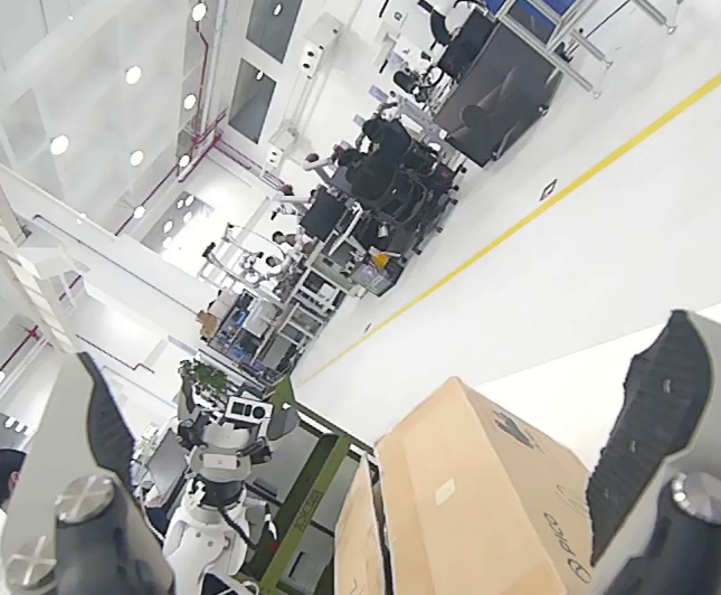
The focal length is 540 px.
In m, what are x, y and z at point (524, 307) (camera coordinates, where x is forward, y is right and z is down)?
(2.513, 0.769, 0.043)

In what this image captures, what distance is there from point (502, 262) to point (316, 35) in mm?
4177

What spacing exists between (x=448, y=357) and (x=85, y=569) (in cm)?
295.9

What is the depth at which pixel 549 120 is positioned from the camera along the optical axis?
12.756 ft

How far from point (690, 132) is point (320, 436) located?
1.910m

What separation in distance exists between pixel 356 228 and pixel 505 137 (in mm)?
1582

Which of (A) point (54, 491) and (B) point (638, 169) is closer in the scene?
(A) point (54, 491)

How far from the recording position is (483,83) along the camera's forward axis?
4.195 meters

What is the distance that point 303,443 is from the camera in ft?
7.119

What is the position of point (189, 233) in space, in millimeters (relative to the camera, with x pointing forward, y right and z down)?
(6434, -2047, -758)

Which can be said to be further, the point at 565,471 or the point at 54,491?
the point at 565,471

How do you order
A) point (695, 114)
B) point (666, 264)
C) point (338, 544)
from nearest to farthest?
point (338, 544)
point (666, 264)
point (695, 114)

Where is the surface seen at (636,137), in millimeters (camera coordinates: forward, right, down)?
(2426, 1283, -759)

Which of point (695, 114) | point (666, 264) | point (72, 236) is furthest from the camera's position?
point (72, 236)

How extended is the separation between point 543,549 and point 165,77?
269.31 inches

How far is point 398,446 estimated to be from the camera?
578 mm

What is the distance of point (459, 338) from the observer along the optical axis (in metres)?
3.016

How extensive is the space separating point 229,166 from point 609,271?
537.5 centimetres

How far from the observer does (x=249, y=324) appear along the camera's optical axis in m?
6.017

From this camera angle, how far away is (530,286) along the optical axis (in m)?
2.592

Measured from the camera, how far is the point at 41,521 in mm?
84

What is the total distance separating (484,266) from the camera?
11.052 ft

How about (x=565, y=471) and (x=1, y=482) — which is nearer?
(x=565, y=471)
